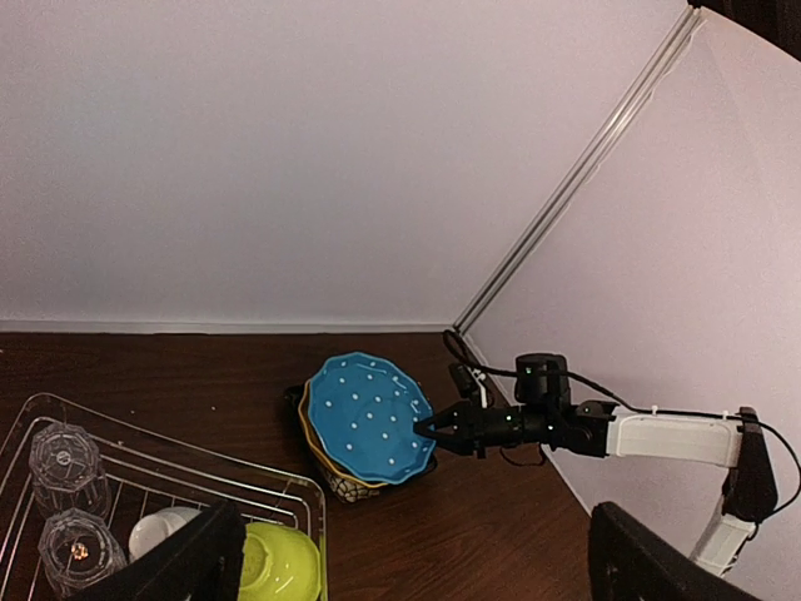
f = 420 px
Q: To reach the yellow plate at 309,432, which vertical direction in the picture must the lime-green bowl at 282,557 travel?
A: Up
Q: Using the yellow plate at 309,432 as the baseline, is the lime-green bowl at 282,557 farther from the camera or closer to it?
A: Closer
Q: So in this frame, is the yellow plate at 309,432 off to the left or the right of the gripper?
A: Left
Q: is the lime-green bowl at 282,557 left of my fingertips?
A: Yes
